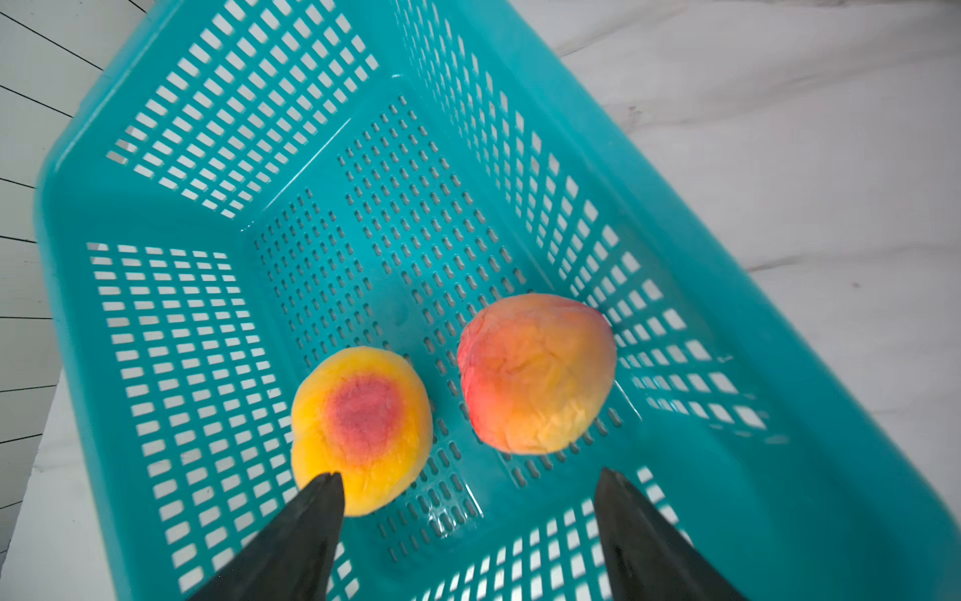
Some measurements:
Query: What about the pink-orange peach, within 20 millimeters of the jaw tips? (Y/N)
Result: N.
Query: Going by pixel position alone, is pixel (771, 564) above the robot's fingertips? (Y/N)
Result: N.
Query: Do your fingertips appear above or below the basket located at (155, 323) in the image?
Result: Below.
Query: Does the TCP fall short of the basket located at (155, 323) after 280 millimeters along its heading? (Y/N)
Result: N.
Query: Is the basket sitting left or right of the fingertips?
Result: left
